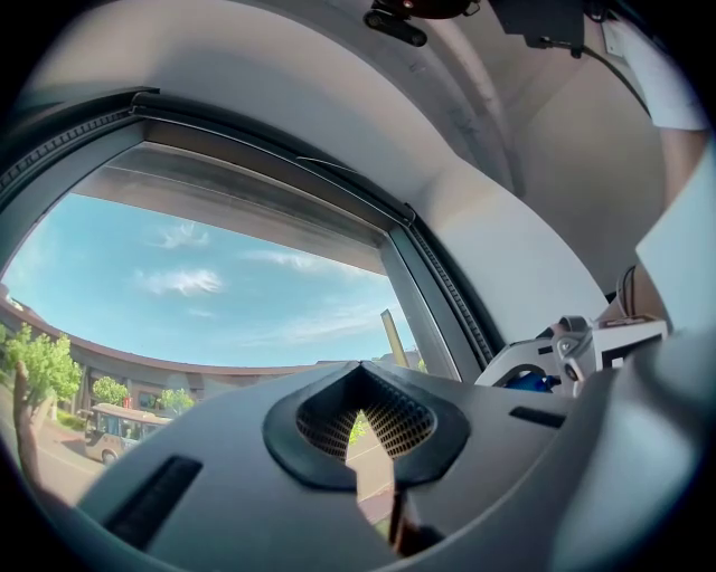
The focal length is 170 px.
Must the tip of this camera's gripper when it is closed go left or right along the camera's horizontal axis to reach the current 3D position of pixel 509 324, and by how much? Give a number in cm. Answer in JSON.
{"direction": "right", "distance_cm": 34.7}

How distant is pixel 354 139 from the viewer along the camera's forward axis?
388 mm

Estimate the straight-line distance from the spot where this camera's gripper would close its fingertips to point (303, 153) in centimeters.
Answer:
40.7

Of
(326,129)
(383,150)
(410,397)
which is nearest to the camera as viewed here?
(410,397)

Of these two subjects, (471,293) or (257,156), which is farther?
(471,293)

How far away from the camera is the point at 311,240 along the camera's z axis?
498mm

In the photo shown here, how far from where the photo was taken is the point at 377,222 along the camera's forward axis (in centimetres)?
54.7

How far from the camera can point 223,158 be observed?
273 mm

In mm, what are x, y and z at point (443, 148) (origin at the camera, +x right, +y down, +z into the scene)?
(288, -451, 446)

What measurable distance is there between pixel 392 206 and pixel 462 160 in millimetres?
325

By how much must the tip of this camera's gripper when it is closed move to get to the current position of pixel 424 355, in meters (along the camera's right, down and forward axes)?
(0.188, 0.167, 0.345)

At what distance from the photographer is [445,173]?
0.494m

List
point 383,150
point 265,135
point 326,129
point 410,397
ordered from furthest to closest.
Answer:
point 383,150, point 326,129, point 265,135, point 410,397

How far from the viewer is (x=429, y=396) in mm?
62

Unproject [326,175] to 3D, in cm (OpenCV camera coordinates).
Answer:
(-7.3, -24.1, 34.6)

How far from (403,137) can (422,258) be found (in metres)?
0.375

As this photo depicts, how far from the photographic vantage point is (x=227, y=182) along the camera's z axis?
332 millimetres

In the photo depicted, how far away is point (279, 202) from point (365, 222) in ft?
0.919

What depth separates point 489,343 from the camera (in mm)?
317

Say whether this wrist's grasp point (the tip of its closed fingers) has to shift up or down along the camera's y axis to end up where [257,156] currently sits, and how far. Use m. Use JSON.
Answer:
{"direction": "up", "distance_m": 0.320}

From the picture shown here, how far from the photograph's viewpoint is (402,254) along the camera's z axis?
1.755 feet

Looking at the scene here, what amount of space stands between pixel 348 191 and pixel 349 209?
9.3cm

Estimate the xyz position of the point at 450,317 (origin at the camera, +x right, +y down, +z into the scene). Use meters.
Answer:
(0.226, 0.090, 0.380)

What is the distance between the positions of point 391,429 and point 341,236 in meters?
0.554

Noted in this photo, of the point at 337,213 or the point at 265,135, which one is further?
the point at 337,213

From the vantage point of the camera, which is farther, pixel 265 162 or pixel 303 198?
pixel 303 198

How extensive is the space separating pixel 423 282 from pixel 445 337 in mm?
162
